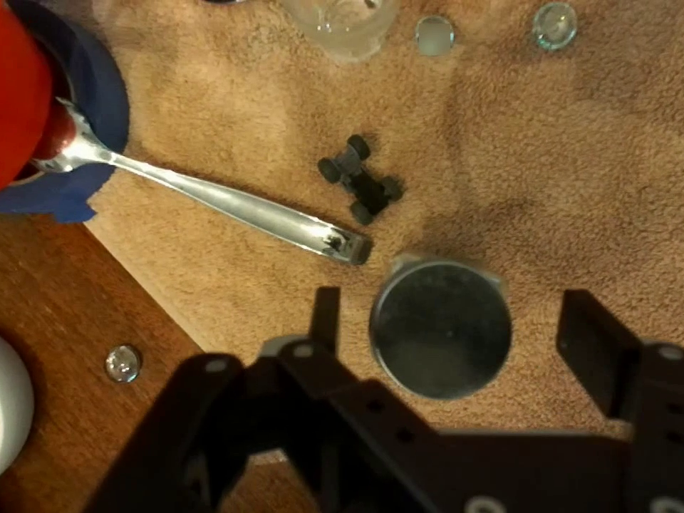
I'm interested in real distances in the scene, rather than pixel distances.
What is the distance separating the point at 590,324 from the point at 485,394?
0.427ft

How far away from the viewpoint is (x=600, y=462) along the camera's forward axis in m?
0.088

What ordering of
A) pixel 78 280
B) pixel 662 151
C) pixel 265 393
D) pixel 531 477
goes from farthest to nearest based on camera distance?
pixel 78 280 > pixel 662 151 > pixel 265 393 > pixel 531 477

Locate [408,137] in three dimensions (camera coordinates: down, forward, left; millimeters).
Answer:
(-60, 263, -34)

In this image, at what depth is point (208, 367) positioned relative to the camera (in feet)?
0.364

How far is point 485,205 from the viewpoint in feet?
0.848

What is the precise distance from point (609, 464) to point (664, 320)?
19.2 cm

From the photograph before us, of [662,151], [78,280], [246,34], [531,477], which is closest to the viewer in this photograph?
[531,477]

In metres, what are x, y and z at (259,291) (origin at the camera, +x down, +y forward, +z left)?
(0.018, 0.279, 0.044)

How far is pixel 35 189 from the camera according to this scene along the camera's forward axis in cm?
27.7

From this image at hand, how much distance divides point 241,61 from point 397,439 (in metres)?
0.241

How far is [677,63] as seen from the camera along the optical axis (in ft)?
0.788

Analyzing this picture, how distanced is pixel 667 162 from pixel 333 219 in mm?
162

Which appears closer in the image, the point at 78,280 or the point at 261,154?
the point at 261,154

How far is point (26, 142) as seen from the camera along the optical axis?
0.237 m

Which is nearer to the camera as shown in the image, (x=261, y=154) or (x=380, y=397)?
(x=380, y=397)

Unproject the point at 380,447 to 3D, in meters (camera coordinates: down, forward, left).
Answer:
(0.030, 0.083, -0.006)

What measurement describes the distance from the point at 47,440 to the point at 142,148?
0.178m

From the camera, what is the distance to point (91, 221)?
0.967 ft

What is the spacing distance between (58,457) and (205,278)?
0.139 m

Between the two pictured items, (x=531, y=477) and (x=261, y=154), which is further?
(x=261, y=154)

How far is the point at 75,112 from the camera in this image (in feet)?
0.864

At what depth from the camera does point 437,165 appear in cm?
26.1
